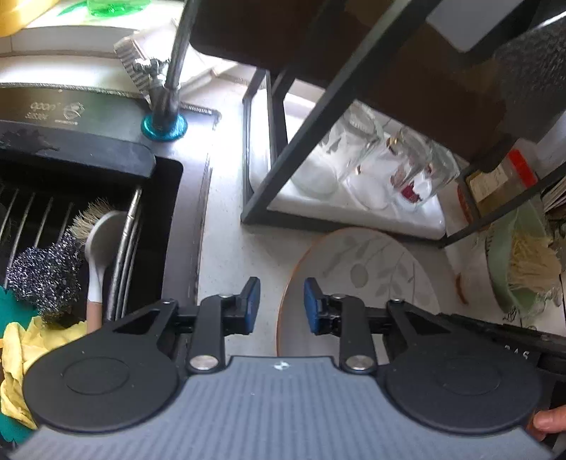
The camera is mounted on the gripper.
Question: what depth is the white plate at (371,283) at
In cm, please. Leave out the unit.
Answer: 24

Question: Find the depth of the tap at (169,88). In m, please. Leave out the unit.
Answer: 0.19

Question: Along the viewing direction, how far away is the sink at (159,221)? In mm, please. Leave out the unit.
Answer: 199

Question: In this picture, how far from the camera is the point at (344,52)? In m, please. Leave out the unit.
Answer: 0.17

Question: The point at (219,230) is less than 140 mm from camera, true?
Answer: No.

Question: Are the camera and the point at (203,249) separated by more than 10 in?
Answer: No.

